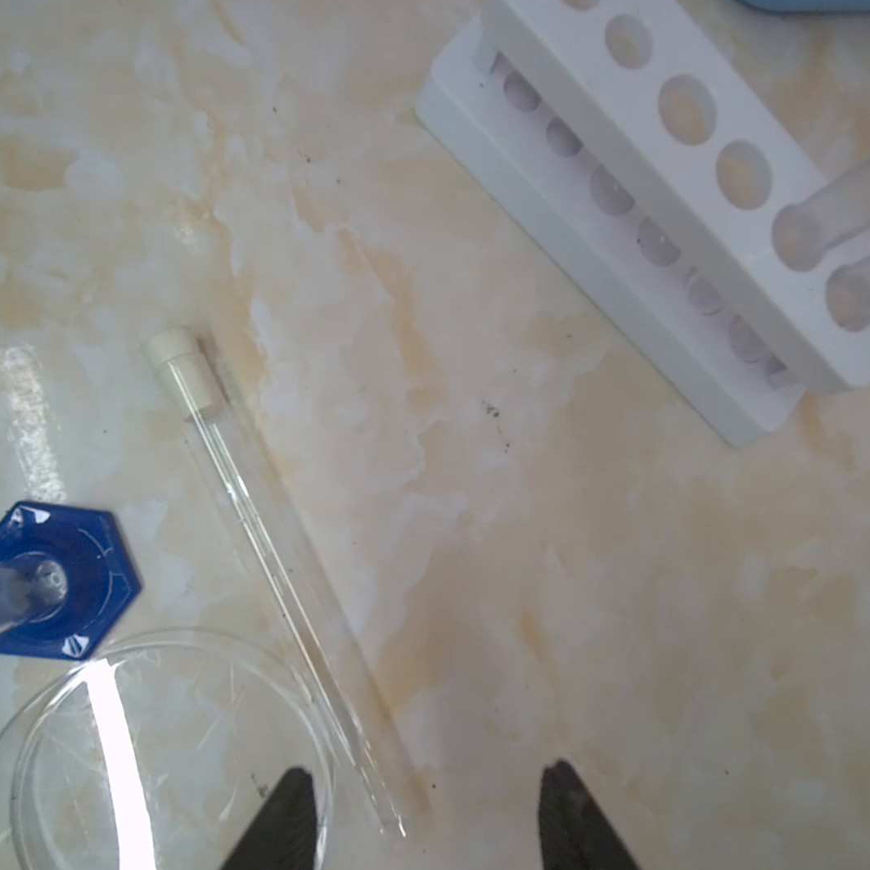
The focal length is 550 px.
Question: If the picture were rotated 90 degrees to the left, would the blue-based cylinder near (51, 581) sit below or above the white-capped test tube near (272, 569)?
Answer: below

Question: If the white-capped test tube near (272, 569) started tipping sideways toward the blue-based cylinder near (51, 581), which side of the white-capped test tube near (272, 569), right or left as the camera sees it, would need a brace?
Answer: left

